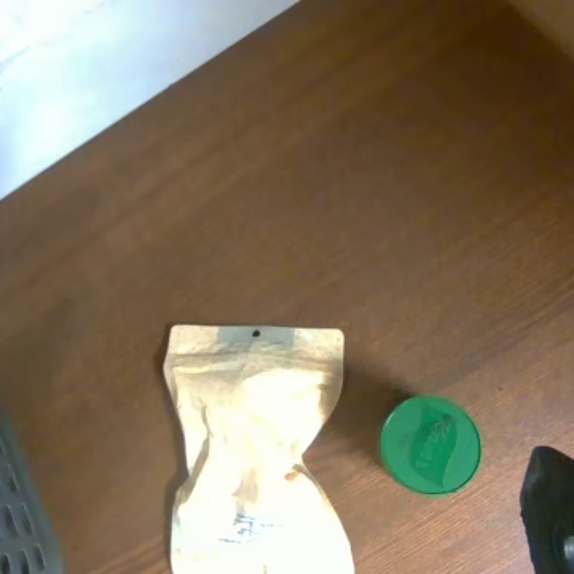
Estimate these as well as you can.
**Question:** If the crumpled beige paper pouch and the green-lidded round jar were accidentally swapped, on which side of the crumpled beige paper pouch would the green-lidded round jar then be, right or left?
**Answer:** left

**Question:** Looking at this photo, which side of the green-lidded round jar holds the crumpled beige paper pouch, right or left?
**Answer:** left

